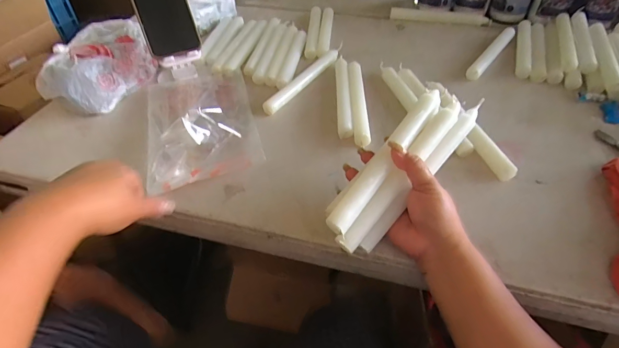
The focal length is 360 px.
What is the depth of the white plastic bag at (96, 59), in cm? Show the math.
Edge pixels: (42, 97), (143, 36)
Real span ~ 19.7 cm
Apparent span = sqrt((143 - 42)**2 + (97 - 36)**2) = 118 px
Depth = focal length * real span / apparent span = 360 * 19.7 / 118 = 60.1 cm
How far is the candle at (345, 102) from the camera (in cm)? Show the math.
Edge pixels: (340, 56), (345, 138)
Real span ~ 13.0 cm
Apparent span = sqrt((345 - 340)**2 + (138 - 56)**2) = 82 px
Depth = focal length * real span / apparent span = 360 * 13.0 / 82 = 57.1 cm
